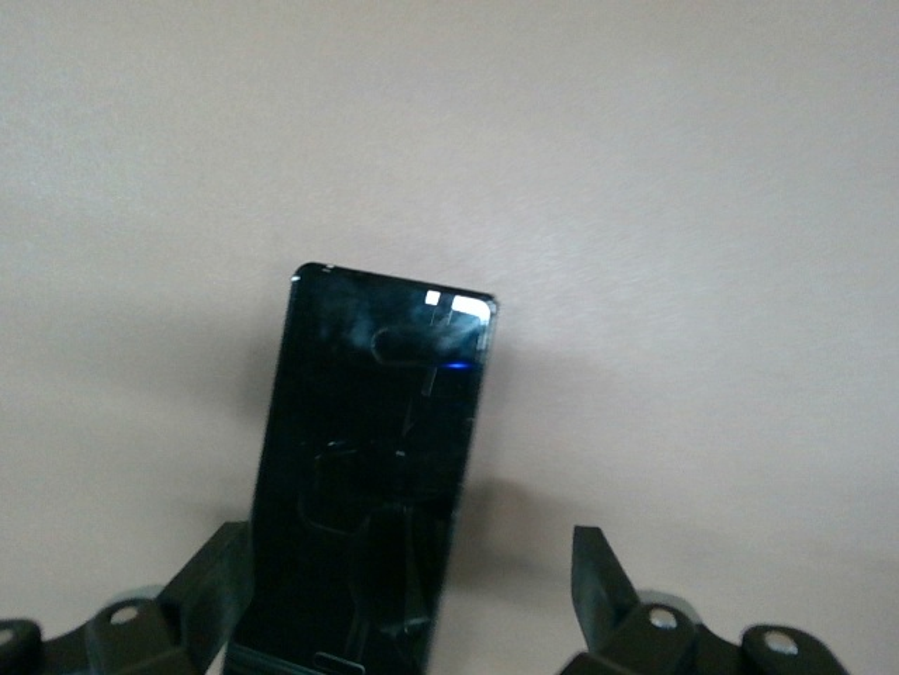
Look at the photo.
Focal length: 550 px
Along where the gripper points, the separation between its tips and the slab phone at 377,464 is 1.6 centimetres.
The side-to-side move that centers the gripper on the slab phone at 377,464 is 1.4 centimetres to the left.
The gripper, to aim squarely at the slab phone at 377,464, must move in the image up.
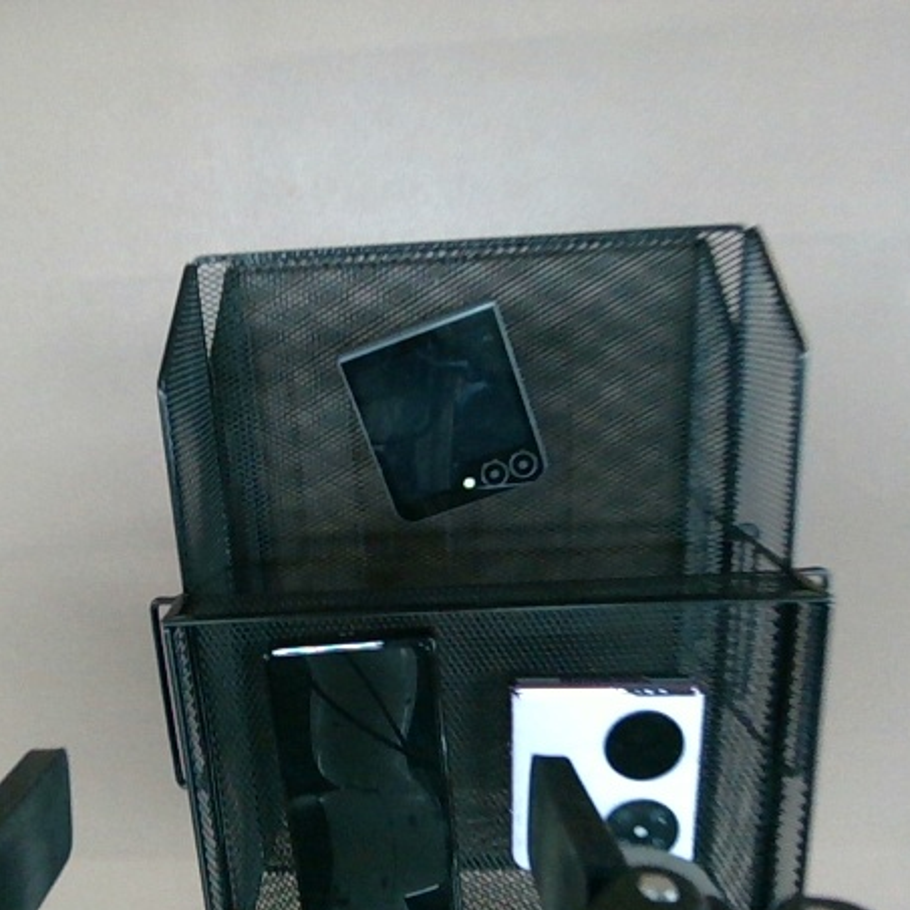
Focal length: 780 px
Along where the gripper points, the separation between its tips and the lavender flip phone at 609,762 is 13.8 centimetres.
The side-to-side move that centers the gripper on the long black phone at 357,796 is 1.2 centimetres to the right.
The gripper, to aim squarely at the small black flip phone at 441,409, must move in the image up.
